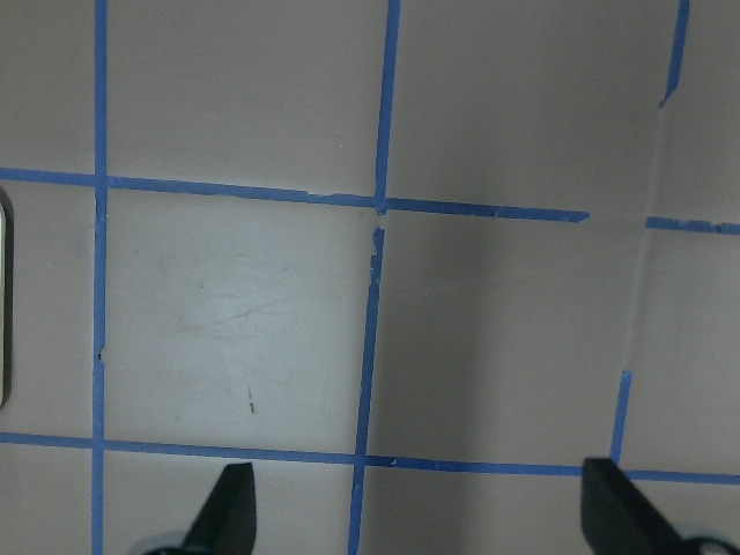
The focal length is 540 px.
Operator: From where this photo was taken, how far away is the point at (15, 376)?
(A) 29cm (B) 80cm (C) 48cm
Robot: C
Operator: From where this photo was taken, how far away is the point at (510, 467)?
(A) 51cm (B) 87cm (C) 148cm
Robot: A
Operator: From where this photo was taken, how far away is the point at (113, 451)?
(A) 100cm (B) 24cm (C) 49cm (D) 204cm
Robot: C
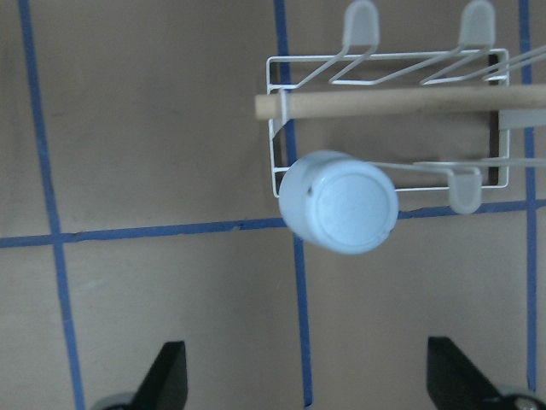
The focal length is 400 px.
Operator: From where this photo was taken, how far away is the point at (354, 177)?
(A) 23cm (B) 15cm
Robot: A
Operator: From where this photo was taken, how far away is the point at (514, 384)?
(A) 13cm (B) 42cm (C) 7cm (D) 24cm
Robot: B
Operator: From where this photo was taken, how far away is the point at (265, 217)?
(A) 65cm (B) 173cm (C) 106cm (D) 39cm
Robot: D
